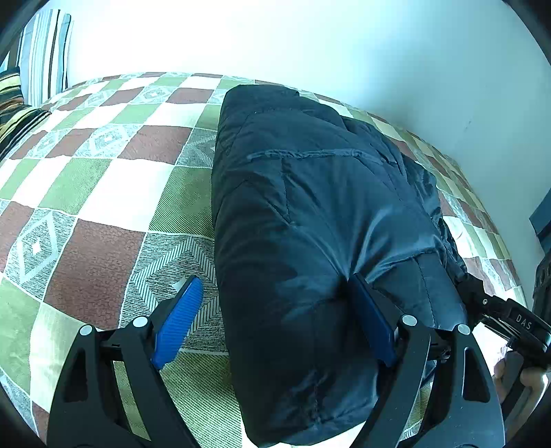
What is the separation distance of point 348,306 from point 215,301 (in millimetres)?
106

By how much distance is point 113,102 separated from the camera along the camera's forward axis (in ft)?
1.111

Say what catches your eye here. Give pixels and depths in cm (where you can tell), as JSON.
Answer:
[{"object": "checked bedspread", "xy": [103, 165], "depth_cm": 22.0}, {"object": "pale wall", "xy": [379, 52]}, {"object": "dark navy padded jacket", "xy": [310, 214], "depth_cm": 11.9}]

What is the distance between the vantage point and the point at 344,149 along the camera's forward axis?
157mm

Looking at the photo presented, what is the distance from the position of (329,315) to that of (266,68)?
725mm

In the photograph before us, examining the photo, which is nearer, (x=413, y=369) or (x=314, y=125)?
(x=413, y=369)

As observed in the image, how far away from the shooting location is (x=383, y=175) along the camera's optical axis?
160mm

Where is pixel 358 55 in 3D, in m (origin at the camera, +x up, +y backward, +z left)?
(0.566, -0.510, -0.281)

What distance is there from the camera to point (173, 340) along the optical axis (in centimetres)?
7.2

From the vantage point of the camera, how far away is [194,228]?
19.8 centimetres

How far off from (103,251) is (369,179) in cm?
24.1

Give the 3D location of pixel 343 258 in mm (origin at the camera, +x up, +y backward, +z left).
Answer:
(-19, -113, -38)

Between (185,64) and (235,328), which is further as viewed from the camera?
(185,64)

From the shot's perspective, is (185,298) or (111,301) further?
(111,301)

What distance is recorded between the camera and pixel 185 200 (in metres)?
0.217

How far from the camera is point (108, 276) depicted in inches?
5.55

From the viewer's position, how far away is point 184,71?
0.541m

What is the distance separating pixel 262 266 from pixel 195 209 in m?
0.139
